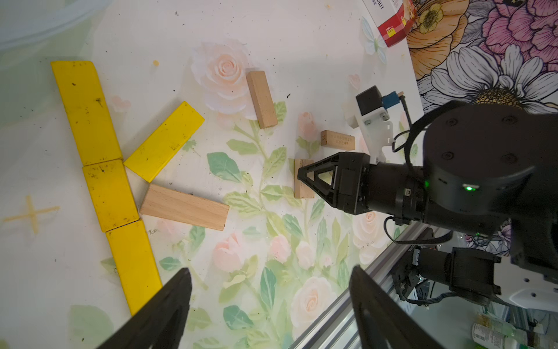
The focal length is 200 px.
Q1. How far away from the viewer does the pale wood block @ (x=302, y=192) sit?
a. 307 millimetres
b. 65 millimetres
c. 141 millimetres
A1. a

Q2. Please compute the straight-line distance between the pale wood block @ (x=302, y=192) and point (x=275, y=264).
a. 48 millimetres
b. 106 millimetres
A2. b

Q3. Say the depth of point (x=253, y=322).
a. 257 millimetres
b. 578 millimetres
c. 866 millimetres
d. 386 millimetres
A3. a

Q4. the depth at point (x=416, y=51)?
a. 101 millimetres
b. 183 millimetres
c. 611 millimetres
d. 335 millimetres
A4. c

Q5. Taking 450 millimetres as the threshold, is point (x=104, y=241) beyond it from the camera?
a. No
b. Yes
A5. a

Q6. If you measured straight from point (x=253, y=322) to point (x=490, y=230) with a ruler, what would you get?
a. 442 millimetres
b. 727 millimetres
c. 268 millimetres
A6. c

